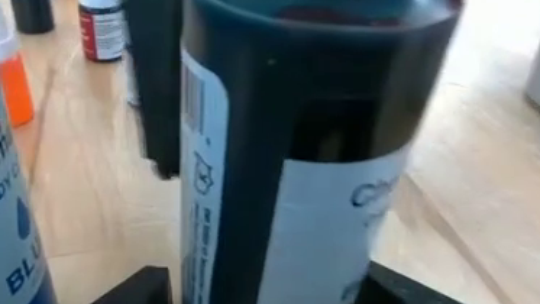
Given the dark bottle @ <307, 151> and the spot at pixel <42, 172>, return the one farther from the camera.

spot at pixel <42, 172>

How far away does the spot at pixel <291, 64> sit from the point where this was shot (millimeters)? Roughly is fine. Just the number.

54

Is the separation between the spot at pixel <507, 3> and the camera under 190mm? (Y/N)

N

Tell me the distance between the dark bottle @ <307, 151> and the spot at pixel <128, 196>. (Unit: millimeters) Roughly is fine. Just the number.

84

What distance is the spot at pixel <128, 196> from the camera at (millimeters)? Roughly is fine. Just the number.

130

